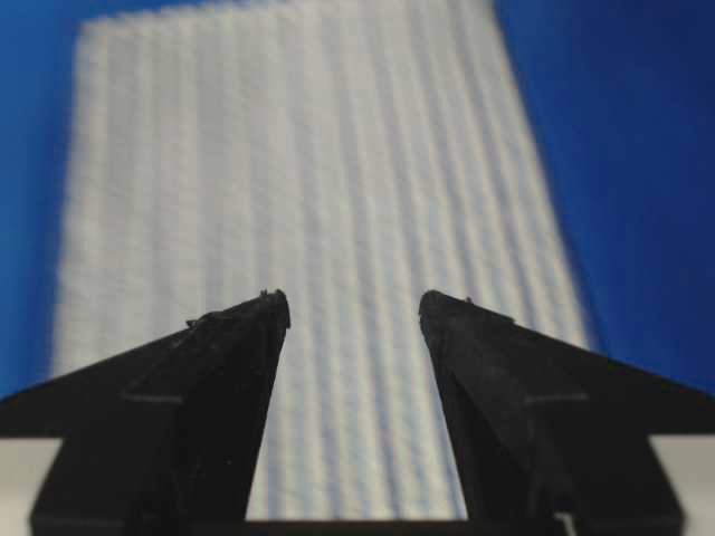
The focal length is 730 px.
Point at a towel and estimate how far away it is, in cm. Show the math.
Pixel: (303, 201)
Opposite edges: (62, 259), (565, 259)
Apparent size = 565 - 62 = 503 px
Real size ≈ 27.8 cm
Distance from the camera = focal length * real size / apparent size = 730 * 27.8 / 503 = 40.3 cm
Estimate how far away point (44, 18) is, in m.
0.50
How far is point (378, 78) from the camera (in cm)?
46.6
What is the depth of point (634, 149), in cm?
43.4
